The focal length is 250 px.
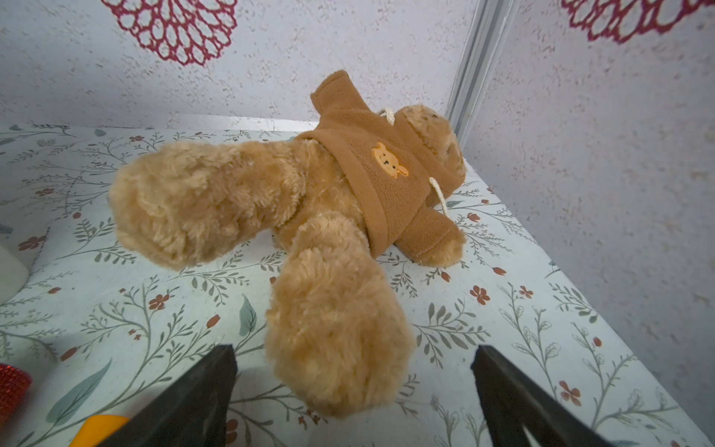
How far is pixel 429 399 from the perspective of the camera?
0.533 ft

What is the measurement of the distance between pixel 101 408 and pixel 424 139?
0.938 feet

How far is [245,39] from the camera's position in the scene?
1.245 ft

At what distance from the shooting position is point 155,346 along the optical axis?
17.1cm

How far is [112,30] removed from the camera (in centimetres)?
34.9

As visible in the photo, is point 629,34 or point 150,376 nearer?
point 150,376

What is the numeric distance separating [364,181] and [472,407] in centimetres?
15.8

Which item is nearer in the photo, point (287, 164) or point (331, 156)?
point (287, 164)

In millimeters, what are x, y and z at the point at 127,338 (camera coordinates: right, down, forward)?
(-158, 77, 173)

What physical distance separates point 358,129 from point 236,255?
15.9 cm

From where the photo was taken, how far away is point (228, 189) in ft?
0.437

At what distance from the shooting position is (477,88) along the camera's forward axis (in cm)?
43.4

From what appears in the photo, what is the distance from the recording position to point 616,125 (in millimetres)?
251

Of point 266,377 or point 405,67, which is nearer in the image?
point 266,377

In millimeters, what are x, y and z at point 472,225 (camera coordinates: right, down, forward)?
(136, 7, 290)

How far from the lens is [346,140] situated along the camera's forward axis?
214 mm

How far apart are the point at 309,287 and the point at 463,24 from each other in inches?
19.25
